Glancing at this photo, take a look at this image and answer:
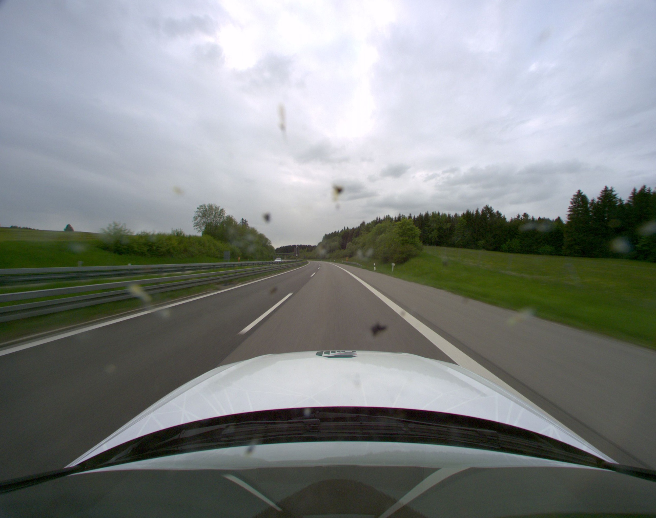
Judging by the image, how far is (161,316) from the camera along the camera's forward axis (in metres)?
7.06

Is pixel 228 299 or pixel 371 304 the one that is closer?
pixel 371 304

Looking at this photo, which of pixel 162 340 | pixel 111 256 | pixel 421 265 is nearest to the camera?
pixel 162 340

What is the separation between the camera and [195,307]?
8.34m

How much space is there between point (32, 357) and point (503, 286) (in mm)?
16601

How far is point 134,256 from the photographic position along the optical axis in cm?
3947

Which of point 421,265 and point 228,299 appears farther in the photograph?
point 421,265

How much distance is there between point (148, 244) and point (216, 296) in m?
42.4

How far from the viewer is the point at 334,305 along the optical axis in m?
8.07

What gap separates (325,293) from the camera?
35.7 ft

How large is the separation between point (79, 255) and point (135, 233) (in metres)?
10.8

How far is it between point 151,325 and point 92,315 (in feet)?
6.55

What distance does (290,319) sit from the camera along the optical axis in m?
6.32

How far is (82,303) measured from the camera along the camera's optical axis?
6480mm

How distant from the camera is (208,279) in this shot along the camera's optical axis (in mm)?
12983

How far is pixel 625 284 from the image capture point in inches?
785

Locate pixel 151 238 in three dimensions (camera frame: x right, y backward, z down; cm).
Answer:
(-3277, -4434, -348)

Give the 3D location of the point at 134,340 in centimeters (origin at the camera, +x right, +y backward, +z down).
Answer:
(-395, -489, 162)

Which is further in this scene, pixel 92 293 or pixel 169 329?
pixel 92 293

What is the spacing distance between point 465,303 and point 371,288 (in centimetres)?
515

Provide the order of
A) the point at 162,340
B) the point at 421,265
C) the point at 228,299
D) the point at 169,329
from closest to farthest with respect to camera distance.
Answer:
the point at 162,340 → the point at 169,329 → the point at 228,299 → the point at 421,265

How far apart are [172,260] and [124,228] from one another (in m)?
10.2

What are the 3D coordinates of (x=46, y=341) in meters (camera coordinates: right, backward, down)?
(-5.74, -4.93, 1.67)
